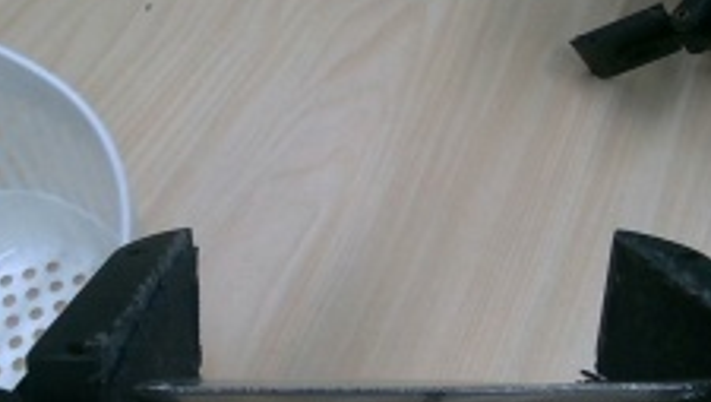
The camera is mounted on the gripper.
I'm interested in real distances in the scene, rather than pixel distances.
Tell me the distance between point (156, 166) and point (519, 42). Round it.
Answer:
Somewhere around 18 cm.
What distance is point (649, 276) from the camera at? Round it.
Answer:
Its depth is about 9 cm.
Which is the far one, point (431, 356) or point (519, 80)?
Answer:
Point (519, 80) is further away.
